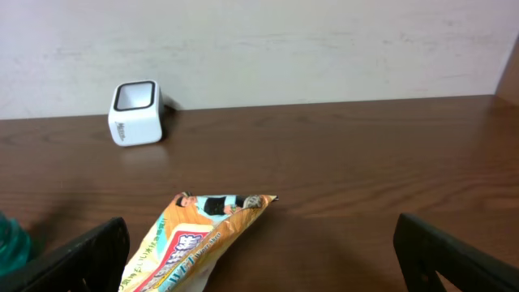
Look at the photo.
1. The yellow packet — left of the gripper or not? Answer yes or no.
Yes.
